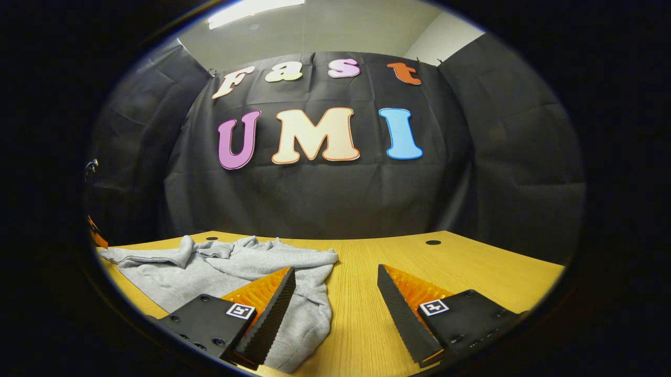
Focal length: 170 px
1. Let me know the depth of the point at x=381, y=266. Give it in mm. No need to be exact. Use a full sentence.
The image puts the point at x=381, y=266 at a depth of 138 millimetres.
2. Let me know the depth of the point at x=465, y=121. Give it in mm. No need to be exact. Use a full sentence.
The image puts the point at x=465, y=121 at a depth of 720 millimetres.
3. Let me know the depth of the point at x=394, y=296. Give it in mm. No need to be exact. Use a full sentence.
The image puts the point at x=394, y=296 at a depth of 95 millimetres.
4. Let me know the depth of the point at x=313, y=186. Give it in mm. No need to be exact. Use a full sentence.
The image puts the point at x=313, y=186 at a depth of 725 millimetres.
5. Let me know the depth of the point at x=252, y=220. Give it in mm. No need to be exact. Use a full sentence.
The image puts the point at x=252, y=220 at a depth of 740 millimetres.
